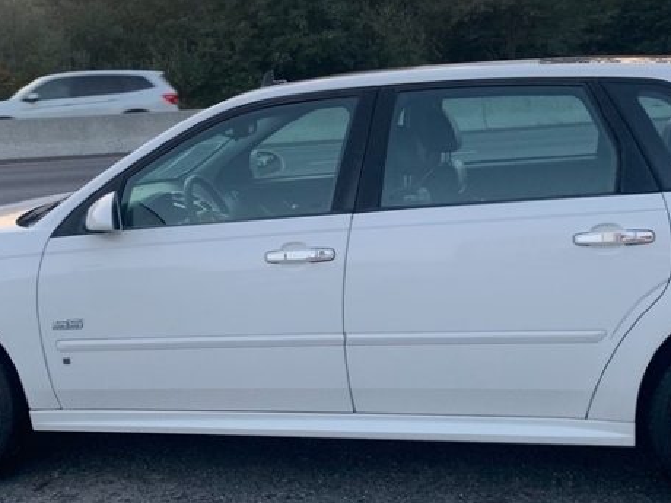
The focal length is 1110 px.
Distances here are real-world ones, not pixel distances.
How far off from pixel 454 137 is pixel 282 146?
0.74m

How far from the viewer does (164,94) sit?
2585 centimetres

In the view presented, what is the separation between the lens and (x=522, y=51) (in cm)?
4241

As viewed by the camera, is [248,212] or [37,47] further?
[37,47]

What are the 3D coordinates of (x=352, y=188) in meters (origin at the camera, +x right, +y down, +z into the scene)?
(0.06, -0.24, 4.15)

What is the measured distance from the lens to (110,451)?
4875 mm

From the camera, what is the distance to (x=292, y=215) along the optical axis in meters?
4.18

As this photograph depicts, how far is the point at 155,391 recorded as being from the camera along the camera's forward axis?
429 cm

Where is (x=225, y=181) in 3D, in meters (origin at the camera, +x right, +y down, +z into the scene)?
(-0.44, -0.28, 4.44)

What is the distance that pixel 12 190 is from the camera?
16.6 meters

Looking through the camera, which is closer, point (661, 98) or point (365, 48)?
point (661, 98)

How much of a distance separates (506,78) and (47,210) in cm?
203

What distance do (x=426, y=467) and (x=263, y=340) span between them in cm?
93

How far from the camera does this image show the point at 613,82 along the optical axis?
13.4ft

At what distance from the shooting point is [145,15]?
41.9 metres

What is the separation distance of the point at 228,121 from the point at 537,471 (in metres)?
1.87

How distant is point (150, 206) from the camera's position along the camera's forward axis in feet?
14.3

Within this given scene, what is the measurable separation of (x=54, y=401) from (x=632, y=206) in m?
2.32

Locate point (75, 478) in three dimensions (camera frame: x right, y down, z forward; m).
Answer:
(-1.06, 0.92, 4.55)

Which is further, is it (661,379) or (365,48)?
(365,48)

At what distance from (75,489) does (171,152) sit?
139cm
